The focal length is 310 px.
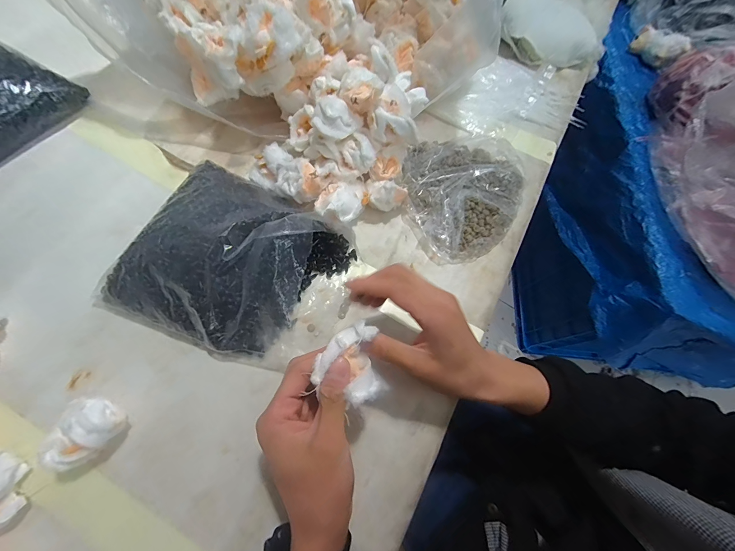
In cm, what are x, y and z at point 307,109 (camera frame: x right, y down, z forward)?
(-7.3, -20.4, 38.6)

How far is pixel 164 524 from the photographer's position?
277mm

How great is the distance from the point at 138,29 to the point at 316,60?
0.20 metres

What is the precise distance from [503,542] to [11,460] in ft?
1.65

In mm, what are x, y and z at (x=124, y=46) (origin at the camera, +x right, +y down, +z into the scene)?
(-275, -260, 356)

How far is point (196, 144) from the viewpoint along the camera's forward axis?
42.9cm

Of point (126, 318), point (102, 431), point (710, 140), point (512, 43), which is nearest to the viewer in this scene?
point (102, 431)

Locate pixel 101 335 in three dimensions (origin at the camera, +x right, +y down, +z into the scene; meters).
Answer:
(-0.286, 0.064, 0.338)

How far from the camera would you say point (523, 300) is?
1068 mm

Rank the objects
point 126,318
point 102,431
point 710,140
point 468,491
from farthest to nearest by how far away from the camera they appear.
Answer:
point 710,140
point 468,491
point 126,318
point 102,431

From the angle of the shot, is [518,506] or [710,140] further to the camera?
[710,140]

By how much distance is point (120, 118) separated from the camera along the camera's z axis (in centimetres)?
42.9

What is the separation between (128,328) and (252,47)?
33.9 centimetres

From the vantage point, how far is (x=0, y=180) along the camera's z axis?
0.38 meters

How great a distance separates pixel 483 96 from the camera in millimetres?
485

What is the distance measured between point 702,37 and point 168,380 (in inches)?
53.87

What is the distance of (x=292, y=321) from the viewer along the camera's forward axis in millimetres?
350

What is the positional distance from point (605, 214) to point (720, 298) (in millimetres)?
259

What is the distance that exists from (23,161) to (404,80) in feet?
1.62

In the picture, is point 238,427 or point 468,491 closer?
point 238,427

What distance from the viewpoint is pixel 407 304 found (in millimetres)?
256

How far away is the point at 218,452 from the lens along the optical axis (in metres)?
0.30

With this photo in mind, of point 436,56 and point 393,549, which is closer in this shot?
point 393,549
